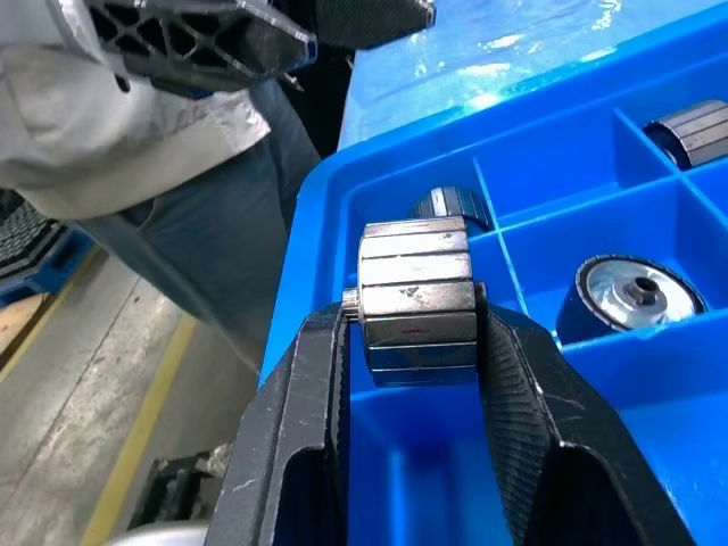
From where the camera sits, does the spot at pixel (423, 346) lie nearer than the spot at pixel (397, 147)?
A: No
B: Yes
B
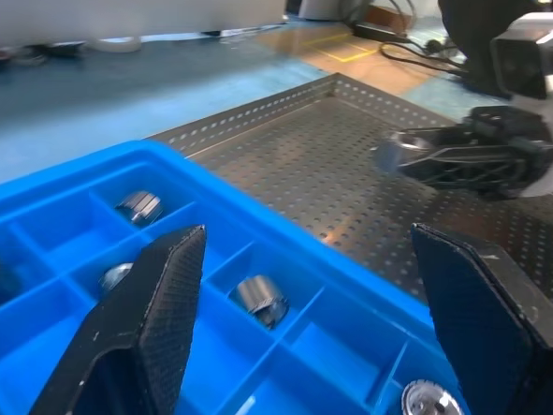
From where the camera sits, does the spot at pixel (181, 324) lie nearer than the spot at pixel (131, 50)?
A: Yes
B: No
A
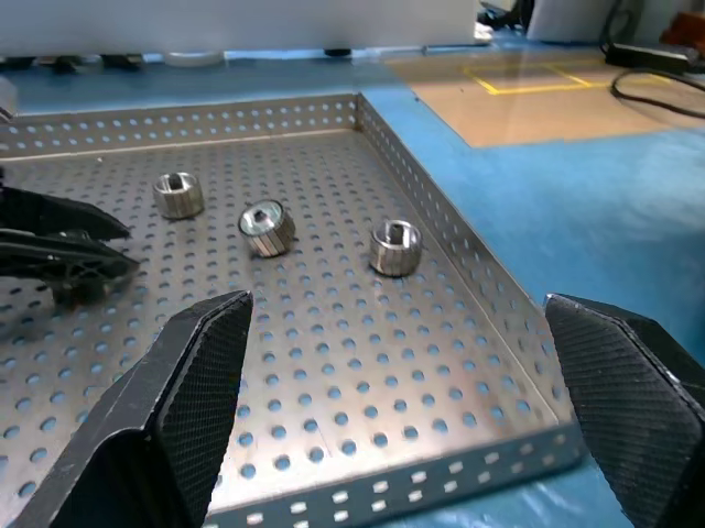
From where the camera sits, does the spot at pixel (99, 230) lie nearer than the spot at pixel (380, 506)?
A: No
B: Yes
A
